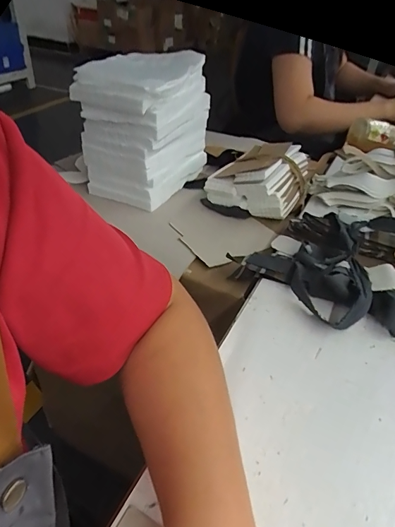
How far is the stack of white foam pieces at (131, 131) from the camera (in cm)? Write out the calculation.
Endpoints: (143, 53), (143, 210)
Physical size ≈ 25.9 cm
Size in the image = 210 − 53 = 157 px
Focal length ≈ 400 px
Distance from the camera = focal length × physical size / size in the image = 400 × 25.9 / 157 = 66.0 cm
